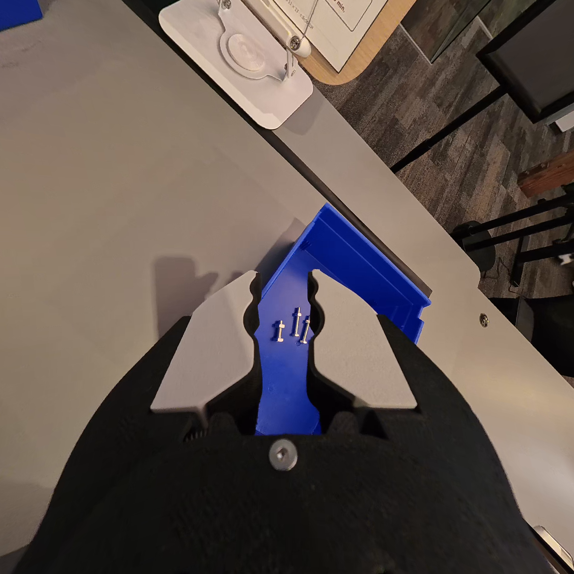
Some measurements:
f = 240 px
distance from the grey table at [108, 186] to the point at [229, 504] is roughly 0.371 m
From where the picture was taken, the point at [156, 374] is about 0.072 m away.
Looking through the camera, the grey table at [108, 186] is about 0.300 m away.
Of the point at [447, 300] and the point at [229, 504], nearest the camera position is the point at [229, 504].
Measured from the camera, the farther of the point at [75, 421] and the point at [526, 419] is the point at [526, 419].
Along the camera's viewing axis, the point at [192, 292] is 0.320 m out.
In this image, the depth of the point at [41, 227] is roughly 0.268 m.
